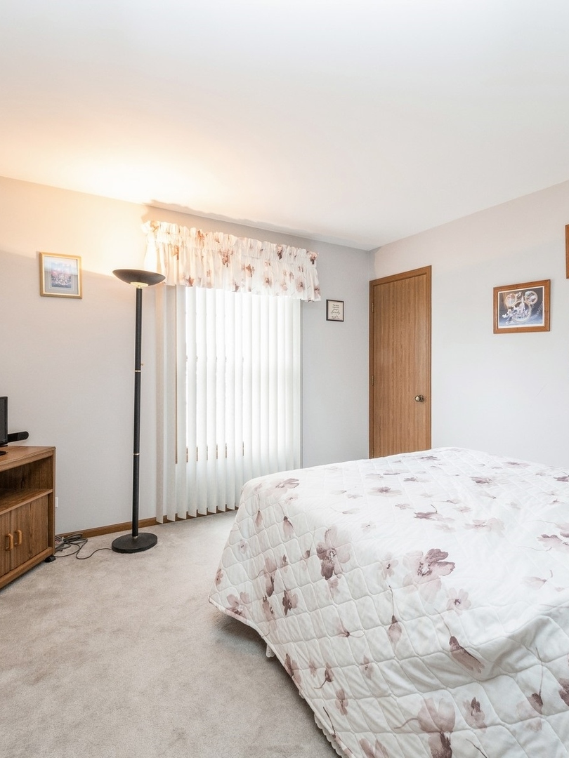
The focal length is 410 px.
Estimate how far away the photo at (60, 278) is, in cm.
276.1
